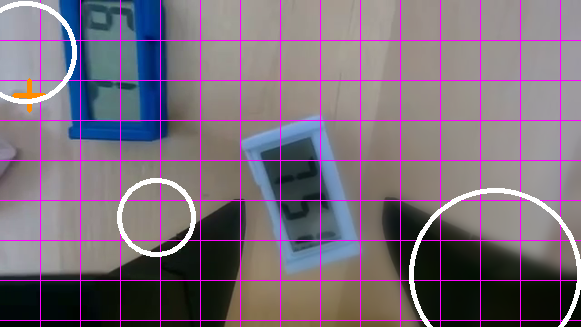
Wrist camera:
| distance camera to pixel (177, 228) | 14.1 cm |
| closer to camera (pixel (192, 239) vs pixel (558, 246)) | pixel (192, 239) |
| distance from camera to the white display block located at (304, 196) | 12.5 cm |
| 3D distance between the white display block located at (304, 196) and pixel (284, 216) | 1.2 cm |
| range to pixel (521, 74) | 12.8 cm |
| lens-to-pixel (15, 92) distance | 13.1 cm |
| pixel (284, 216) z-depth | 12.6 cm |
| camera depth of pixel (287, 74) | 12.9 cm |
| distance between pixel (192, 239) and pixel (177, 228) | 7.6 cm |
